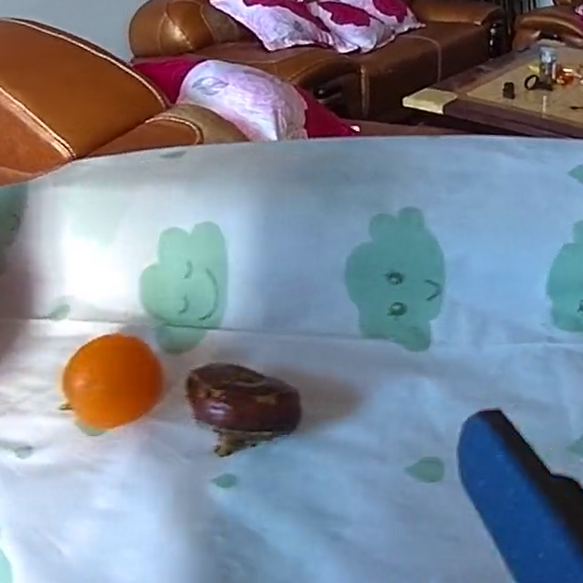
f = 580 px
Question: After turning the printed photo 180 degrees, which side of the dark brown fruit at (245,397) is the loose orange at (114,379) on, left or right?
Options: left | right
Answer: right

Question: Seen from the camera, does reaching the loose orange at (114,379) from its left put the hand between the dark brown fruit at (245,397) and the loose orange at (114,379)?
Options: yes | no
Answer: no

